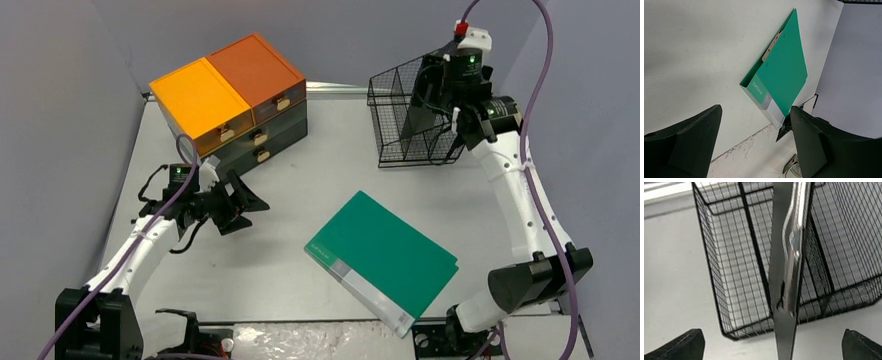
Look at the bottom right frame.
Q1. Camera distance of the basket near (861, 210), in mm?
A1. Maybe 533 mm.

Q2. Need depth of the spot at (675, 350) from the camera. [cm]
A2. 11.0 cm from the camera.

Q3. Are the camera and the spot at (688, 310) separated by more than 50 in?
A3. No

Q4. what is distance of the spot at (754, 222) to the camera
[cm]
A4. It's roughly 55.5 cm from the lens.

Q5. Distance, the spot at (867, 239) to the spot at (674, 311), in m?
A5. roughly 0.371 m

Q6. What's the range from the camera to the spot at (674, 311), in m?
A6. I'd estimate 0.519 m.

